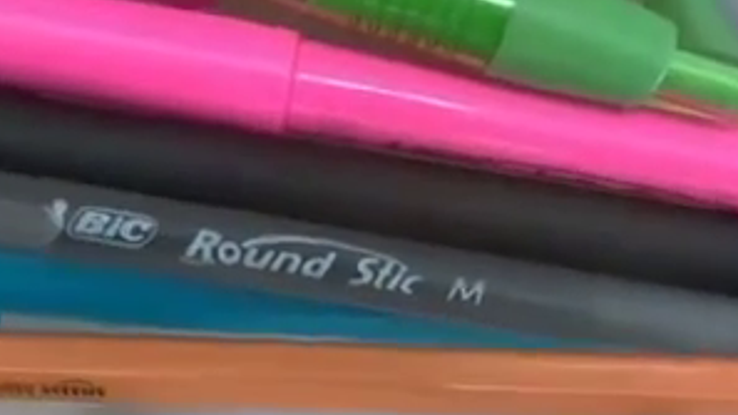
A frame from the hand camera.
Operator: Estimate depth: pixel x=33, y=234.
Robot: About 70 millimeters.
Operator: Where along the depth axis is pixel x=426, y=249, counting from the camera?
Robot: About 79 millimeters.
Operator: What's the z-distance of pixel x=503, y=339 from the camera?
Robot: About 82 millimeters.
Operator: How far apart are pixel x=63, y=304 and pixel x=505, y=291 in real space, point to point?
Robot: About 43 millimeters.
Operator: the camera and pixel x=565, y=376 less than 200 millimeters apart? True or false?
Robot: True.
